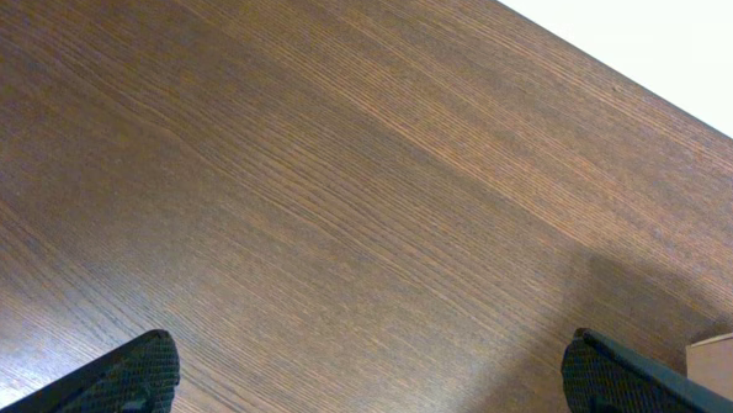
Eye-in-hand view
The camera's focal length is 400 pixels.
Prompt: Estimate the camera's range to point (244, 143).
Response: I'd estimate 34.9 centimetres.

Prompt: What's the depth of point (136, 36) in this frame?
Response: Point (136, 36) sits about 35.7 centimetres away.

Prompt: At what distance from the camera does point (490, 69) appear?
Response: About 35.3 centimetres from the camera.

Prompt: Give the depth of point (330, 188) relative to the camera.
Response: Estimated at 34.6 centimetres.

